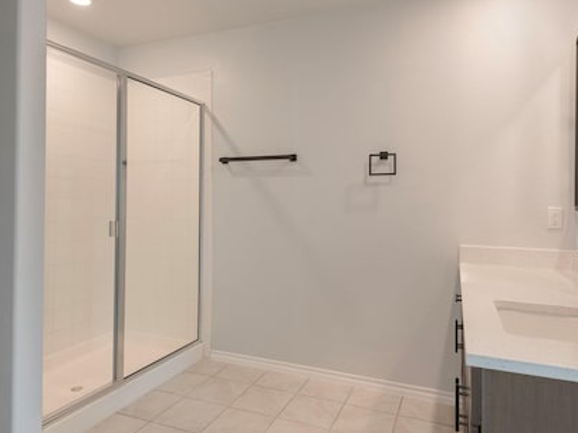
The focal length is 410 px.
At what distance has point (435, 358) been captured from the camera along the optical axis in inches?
95.6

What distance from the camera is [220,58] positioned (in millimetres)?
2896

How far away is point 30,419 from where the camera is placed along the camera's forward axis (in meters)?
1.50

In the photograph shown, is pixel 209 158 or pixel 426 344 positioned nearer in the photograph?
pixel 426 344

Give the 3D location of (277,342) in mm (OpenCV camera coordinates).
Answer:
(-79, 858, 2811)

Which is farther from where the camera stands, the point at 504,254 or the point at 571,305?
the point at 504,254

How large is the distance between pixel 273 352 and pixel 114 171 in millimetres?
1589

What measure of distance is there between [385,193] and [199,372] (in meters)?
1.72

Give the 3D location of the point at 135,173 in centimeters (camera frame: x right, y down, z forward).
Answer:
(-100, -28, 264)

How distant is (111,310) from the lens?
2.63m

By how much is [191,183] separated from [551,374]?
2509 mm

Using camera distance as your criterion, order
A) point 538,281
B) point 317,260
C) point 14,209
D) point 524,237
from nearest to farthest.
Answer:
point 14,209 < point 538,281 < point 524,237 < point 317,260

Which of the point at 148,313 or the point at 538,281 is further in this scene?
the point at 148,313

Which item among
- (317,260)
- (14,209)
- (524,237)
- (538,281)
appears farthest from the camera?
(317,260)

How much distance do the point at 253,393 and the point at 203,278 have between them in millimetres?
903

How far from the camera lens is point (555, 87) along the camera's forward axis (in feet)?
6.97

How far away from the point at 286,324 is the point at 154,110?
172cm

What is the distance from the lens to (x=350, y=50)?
2.54 metres

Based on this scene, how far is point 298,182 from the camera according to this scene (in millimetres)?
2702

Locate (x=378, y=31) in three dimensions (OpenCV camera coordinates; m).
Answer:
(0.55, -1.14, 2.47)

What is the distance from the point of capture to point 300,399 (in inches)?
95.9

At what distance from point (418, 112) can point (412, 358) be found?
4.82ft

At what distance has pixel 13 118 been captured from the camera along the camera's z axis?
140cm
